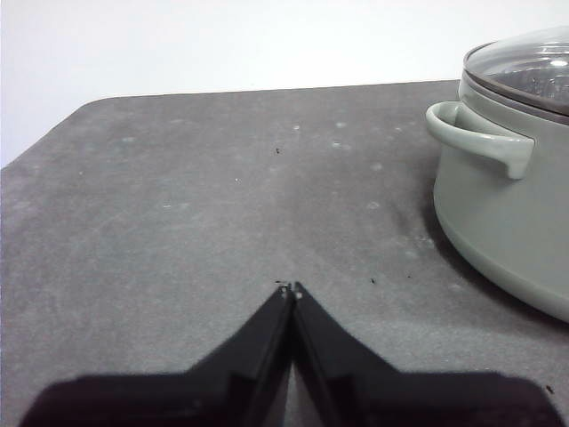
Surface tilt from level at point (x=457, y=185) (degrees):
88
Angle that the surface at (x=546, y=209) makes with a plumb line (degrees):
2
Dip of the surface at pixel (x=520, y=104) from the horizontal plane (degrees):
72
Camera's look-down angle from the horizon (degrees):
33
